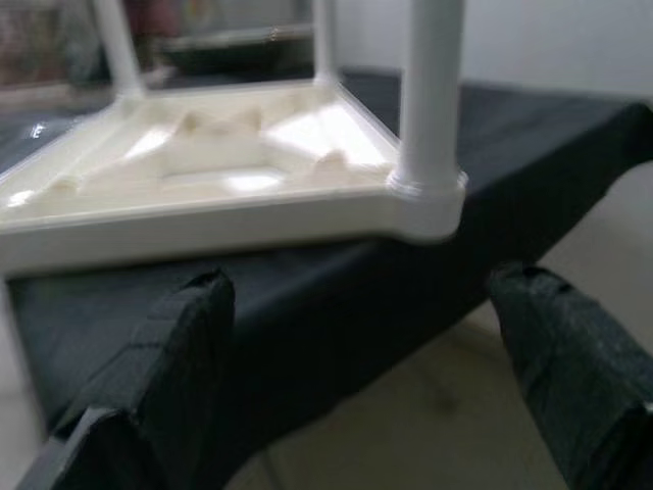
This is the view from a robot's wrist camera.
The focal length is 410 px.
The nearer to the camera, of the spot at pixel (435, 471) and the spot at pixel (42, 211), is the spot at pixel (42, 211).
Seen from the camera, the spot at pixel (615, 452) lies at a depth of 62 mm.
A string stretched from the spot at pixel (369, 222) to the leg at (430, 92) would measure 82 mm.
A string stretched from the spot at pixel (42, 211) to the spot at pixel (435, 471) would measure 828 mm.
The camera depth at the leg at (430, 92) is 218 mm.
The spot at pixel (586, 354) sits 68 mm from the camera.
